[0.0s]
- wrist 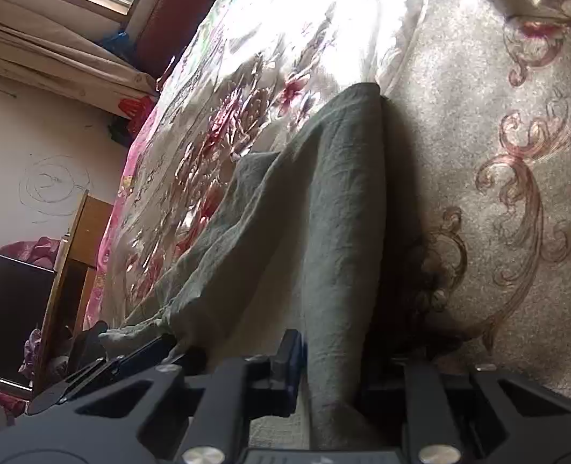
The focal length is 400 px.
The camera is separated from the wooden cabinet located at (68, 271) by 160.1 centimeters.
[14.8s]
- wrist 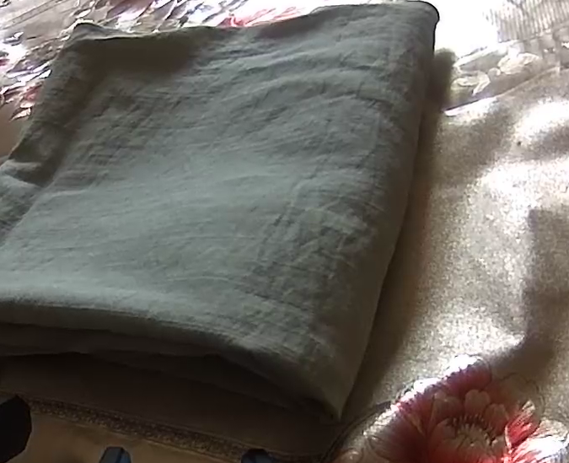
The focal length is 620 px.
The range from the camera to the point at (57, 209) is 24.9 centimeters.
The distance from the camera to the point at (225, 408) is 18.7 centimeters.
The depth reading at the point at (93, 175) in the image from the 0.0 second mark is 245.4 centimeters.
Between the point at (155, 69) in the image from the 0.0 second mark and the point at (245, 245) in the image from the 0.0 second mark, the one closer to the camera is the point at (245, 245) in the image from the 0.0 second mark.
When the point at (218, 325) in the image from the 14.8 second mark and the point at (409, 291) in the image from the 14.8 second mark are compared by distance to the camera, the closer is the point at (218, 325) in the image from the 14.8 second mark.
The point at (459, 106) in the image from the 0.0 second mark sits 14.1 centimeters from the camera.
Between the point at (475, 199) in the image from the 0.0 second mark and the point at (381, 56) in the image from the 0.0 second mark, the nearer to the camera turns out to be the point at (475, 199) in the image from the 0.0 second mark.
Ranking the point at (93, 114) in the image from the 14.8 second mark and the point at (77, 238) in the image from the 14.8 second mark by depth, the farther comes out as the point at (93, 114) in the image from the 14.8 second mark.
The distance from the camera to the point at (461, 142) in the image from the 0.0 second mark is 13.5 centimeters.
